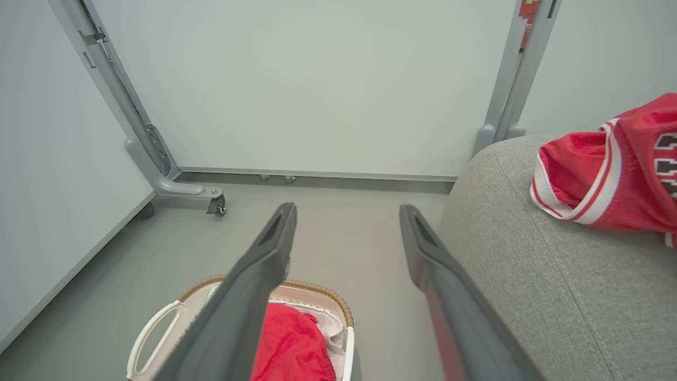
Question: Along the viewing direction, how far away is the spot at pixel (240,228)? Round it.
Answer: 0.80 m

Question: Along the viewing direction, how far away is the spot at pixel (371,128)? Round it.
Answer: 0.71 m

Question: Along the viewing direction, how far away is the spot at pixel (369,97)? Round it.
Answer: 0.66 m

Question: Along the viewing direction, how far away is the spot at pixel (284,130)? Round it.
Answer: 0.77 m

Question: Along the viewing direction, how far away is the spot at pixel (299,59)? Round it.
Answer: 0.63 m

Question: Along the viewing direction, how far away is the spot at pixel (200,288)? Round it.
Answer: 0.46 m

